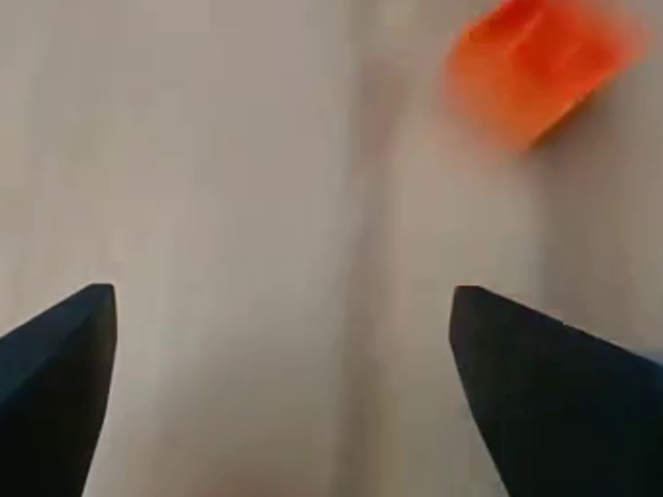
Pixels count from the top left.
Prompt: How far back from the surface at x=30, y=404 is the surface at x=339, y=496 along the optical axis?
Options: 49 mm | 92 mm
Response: 92 mm

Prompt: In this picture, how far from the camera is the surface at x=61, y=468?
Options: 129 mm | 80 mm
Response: 80 mm

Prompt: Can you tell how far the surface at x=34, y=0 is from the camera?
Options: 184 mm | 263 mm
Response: 184 mm

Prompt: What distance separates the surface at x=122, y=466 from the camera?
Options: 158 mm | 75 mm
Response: 158 mm

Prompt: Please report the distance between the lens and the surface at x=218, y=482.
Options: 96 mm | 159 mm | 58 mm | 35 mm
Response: 159 mm

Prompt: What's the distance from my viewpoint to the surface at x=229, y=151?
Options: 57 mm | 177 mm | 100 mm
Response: 177 mm

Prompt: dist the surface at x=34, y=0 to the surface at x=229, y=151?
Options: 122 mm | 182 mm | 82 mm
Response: 82 mm

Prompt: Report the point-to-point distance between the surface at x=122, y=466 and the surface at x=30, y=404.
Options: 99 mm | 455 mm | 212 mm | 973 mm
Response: 99 mm

